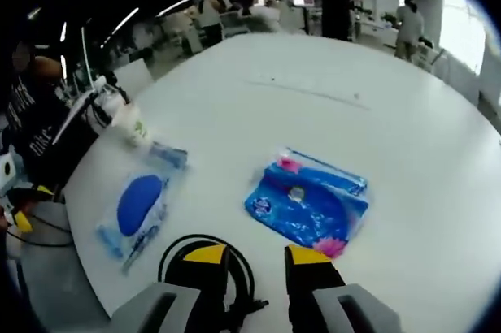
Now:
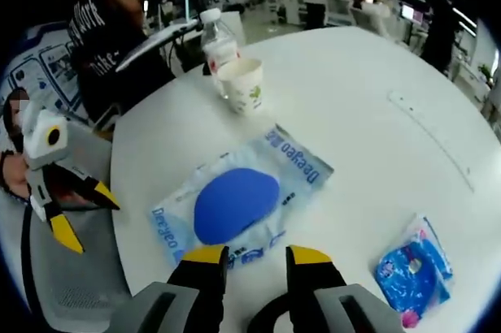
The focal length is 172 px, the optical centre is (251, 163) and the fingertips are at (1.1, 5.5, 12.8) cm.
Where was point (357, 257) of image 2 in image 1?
[229, 204]
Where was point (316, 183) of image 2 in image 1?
[181, 165]
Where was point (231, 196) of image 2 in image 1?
[134, 197]
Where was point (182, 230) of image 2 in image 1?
[114, 233]
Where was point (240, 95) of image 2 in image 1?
[128, 132]
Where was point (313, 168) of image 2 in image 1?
[175, 157]
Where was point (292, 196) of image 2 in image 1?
[167, 181]
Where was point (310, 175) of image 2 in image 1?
[175, 162]
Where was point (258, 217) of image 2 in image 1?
[151, 204]
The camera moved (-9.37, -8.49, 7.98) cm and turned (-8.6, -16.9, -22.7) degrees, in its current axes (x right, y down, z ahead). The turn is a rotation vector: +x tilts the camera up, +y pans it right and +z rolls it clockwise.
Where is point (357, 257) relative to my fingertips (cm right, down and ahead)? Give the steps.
Same point in image 1: (229, 204)
Lens distortion: too large to triangulate
Estimated depth ≈ 14.2 cm
Right of the camera ≈ 11.6 cm
Down from the camera ≈ 10.2 cm
From the fingertips = (right, down, depth) - fingertips = (11.6, 10.2, 14.2) - (1.1, 5.5, 12.8) = (10.5, 4.7, 1.4) cm
Between the fingers? no
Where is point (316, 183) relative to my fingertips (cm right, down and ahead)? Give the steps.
Same point in image 1: (181, 165)
Lens distortion: too large to triangulate
Estimated depth ≈ 18.5 cm
Right of the camera ≈ 7.4 cm
Down from the camera ≈ 2.2 cm
From the fingertips = (right, down, depth) - fingertips = (7.4, 2.2, 18.5) - (1.1, 5.5, 12.8) = (6.3, -3.3, 5.7) cm
Between the fingers? no
